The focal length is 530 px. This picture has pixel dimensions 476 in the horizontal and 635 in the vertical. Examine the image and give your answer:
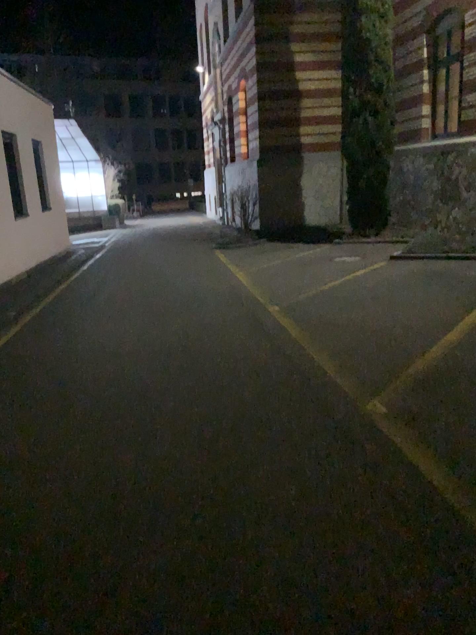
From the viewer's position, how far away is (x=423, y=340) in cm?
490

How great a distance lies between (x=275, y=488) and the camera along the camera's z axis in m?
2.75

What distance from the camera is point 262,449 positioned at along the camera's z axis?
318 cm

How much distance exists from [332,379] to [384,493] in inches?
65.6

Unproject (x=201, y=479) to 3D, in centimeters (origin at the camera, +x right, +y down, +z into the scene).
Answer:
(-20, 93, 291)

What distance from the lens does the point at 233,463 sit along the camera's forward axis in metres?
3.04

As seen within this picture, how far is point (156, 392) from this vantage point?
14.0ft

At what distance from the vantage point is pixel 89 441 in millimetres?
3477

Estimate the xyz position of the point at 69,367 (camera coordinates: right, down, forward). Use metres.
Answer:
(-1.57, 0.53, 4.94)

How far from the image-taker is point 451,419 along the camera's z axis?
10.9 feet

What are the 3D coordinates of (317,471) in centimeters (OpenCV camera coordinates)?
(44, 88, 288)

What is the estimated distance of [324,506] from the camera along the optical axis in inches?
101

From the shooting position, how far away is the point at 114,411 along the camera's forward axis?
3.94 metres

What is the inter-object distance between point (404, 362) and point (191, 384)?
1.80 metres
